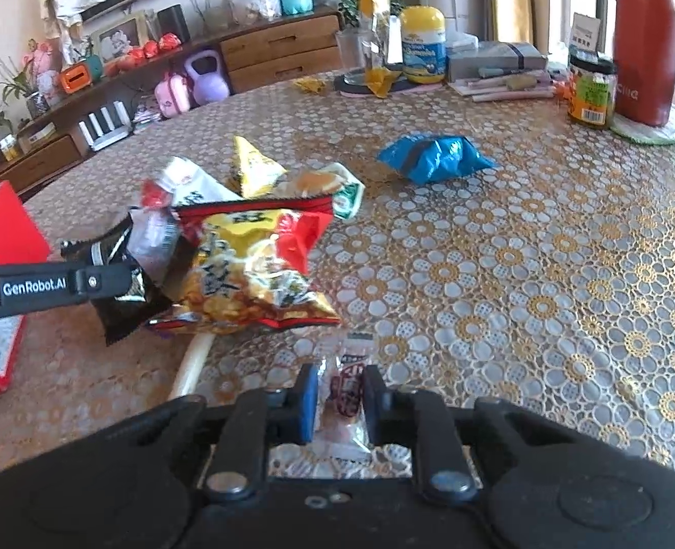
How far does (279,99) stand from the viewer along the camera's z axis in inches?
20.46

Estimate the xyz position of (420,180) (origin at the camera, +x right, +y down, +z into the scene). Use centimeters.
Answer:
(6.4, -7.2, 28.2)

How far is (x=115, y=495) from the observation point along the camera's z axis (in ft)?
0.153

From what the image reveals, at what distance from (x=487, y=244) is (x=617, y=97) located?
351mm

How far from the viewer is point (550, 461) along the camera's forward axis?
56 millimetres

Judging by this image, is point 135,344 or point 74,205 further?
point 74,205

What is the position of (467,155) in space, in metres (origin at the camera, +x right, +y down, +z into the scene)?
(0.106, -0.098, 0.289)

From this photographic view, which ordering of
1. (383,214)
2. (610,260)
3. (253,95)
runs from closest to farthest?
(610,260), (383,214), (253,95)

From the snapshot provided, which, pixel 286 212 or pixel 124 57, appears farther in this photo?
pixel 124 57

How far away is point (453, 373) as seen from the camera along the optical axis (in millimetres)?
191

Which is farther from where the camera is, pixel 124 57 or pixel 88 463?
pixel 124 57

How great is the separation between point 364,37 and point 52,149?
70.42 inches

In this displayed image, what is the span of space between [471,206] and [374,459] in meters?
0.205

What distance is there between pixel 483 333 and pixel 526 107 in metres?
0.352

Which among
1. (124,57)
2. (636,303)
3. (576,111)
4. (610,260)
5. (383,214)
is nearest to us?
(636,303)

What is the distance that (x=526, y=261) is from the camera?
236 millimetres

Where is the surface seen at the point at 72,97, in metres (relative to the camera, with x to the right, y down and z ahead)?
(-1.289, -0.871, 1.371)

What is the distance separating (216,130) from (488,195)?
1.226 feet

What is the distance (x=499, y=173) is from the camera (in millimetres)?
310

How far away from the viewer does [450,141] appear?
28.4cm

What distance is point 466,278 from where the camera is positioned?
0.769 ft

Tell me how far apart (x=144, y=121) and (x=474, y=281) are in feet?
5.802

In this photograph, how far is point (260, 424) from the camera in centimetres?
7.8
